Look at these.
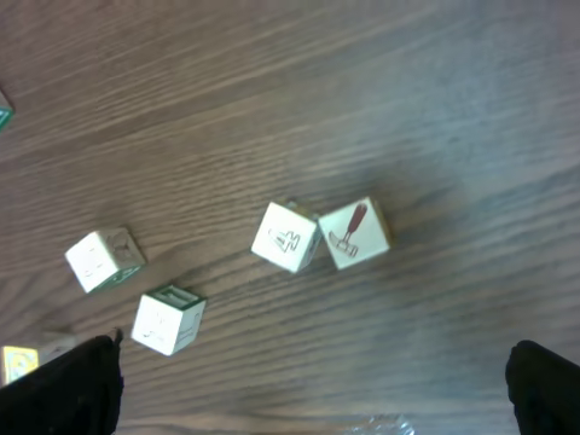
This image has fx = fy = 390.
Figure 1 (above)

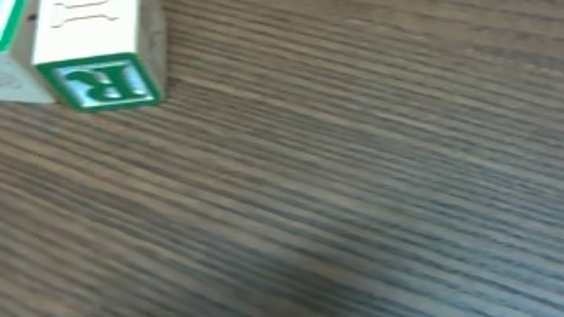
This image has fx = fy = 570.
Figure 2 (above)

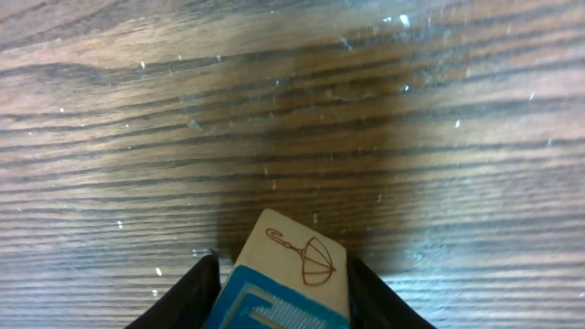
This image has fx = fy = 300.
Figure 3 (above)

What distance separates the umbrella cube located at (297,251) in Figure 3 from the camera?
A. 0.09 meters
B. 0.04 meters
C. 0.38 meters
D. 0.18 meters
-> A
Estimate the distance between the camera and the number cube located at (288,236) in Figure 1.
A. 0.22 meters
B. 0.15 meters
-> A
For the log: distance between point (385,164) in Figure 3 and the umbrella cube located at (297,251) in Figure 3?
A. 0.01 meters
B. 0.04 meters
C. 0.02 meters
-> B
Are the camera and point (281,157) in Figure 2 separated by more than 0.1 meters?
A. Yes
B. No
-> A
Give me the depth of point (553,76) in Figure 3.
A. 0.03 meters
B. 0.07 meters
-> B
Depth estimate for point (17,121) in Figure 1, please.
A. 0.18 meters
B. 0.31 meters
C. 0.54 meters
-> B
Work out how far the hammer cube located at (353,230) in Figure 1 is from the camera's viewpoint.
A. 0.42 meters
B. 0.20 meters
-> B
